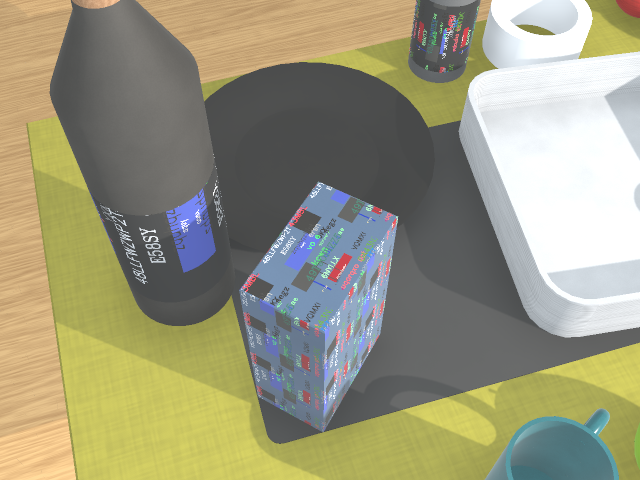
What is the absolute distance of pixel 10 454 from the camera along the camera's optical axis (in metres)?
1.46

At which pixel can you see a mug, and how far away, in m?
(557, 451), 0.494 m

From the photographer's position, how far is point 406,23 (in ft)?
7.26

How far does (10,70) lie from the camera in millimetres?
2092

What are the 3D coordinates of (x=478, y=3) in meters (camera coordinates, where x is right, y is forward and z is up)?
(0.153, 0.698, 0.228)

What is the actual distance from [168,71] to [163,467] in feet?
0.96

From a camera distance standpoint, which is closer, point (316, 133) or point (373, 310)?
point (373, 310)

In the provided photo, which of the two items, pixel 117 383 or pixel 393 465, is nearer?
pixel 393 465

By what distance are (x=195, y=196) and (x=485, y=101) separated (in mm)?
362

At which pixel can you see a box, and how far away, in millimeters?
[318, 303], 424 millimeters

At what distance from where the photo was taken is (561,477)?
51.5 cm

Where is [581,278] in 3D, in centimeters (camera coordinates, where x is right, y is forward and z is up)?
(22.5, 62.3, -3.3)

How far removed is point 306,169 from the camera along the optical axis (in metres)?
0.69

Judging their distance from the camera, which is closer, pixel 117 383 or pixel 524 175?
pixel 117 383

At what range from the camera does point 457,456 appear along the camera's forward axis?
0.54 m

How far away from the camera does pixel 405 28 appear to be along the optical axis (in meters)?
2.20

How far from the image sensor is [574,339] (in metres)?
0.59

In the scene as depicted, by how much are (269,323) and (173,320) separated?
17.3 centimetres

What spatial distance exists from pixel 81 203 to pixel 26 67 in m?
1.63
